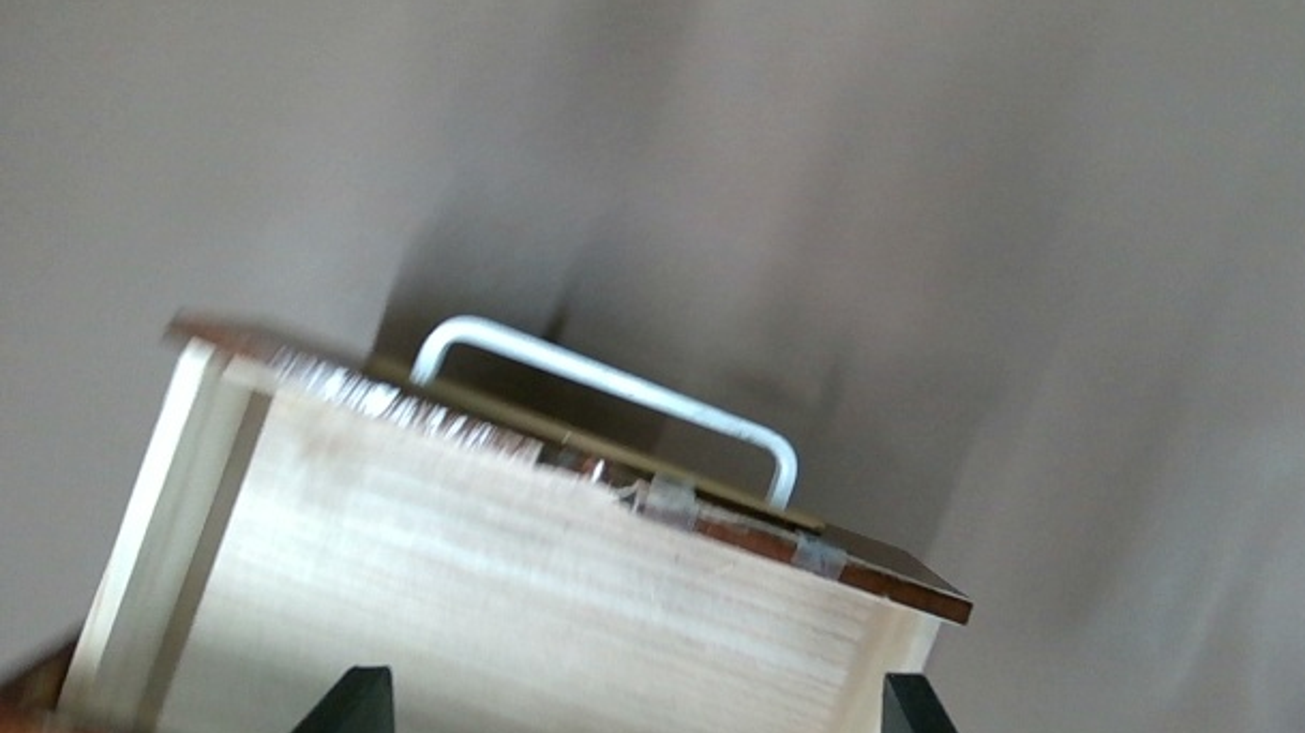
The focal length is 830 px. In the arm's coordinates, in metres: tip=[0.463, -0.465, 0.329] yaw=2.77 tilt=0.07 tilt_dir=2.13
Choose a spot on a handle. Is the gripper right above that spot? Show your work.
Handle: at (468, 331)
Going straight down, the gripper lands at: (641, 481)
Gap right in the image ≈ -0.076 m
Gap up in the image ≈ 0.057 m
Image right, in the arm's axes = (cos(yaw), sin(yaw)) = (cos(2.77), sin(2.77)) = (-0.932, 0.363)
Image up, in the arm's axes = (-sin(yaw), cos(yaw)) = (-0.363, -0.932)
Move = gap right · image right + gap up · image up = -0.076 · (-0.932, 0.363) + 0.057 · (-0.363, -0.932) = (0.050, -0.081) m
Goal = tip + move = (0.463, -0.465) + (0.050, -0.081) = (0.513, -0.546) m
Distance to move = √(0.050² + (-0.081)²) = 0.095 m
Lined up (within 0.02 m)? 0.095 ≥ 0.02, so no
